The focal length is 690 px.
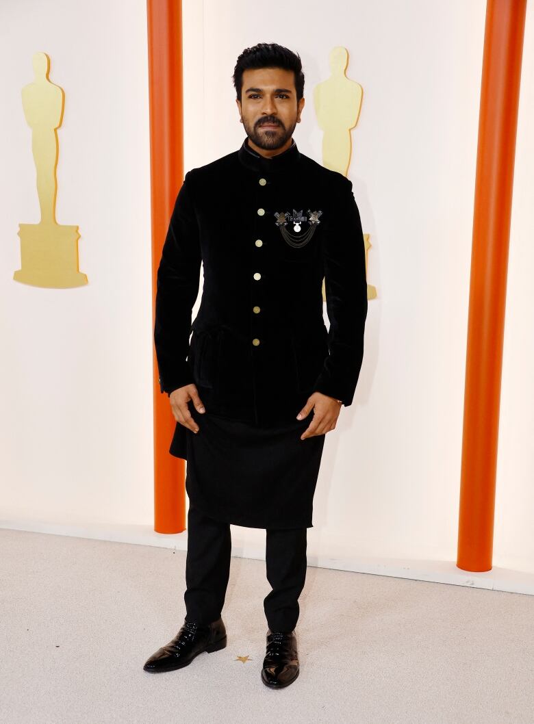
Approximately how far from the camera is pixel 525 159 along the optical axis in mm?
2244

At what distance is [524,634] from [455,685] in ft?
1.23

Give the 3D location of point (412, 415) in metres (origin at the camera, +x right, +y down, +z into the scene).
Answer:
(0.52, 0.19, 2.47)

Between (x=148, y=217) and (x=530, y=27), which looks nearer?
(x=530, y=27)

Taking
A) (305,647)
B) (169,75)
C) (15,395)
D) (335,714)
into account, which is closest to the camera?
(335,714)

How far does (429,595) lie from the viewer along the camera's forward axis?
7.38 feet

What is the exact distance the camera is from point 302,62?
7.68 ft

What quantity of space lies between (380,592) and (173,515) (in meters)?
0.81

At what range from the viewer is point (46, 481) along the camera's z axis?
2.86 m

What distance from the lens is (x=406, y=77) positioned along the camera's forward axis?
7.50 ft

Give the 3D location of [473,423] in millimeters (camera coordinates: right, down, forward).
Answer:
(685, 206, 2291)

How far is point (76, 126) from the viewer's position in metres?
2.58

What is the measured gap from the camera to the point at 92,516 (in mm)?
2814

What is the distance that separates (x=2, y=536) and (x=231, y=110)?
1.81 m

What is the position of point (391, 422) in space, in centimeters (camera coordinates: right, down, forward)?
(45, 22, 249)

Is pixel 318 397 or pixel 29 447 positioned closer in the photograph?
pixel 318 397

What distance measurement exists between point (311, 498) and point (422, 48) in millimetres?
1517

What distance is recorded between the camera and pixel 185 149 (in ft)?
8.30

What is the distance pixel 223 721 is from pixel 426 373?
4.37 feet

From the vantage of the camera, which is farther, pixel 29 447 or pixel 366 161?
pixel 29 447

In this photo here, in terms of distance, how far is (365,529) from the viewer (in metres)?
2.56

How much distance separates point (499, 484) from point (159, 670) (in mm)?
1330

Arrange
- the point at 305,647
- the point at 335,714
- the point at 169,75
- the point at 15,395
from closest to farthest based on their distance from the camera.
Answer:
the point at 335,714 < the point at 305,647 < the point at 169,75 < the point at 15,395
